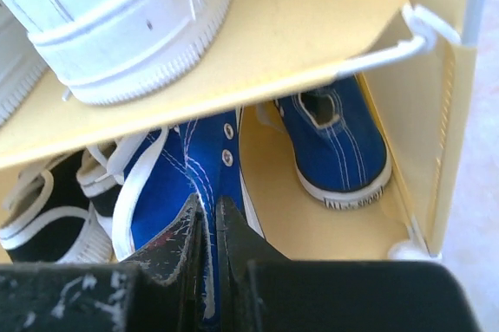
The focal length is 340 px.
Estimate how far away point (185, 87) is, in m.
0.136
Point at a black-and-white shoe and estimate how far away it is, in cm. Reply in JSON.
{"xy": [52, 226], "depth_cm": 26.8}
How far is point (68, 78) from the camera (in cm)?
14.4
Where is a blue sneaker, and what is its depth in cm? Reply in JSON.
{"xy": [341, 153], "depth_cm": 20.6}
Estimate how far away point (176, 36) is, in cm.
13.9
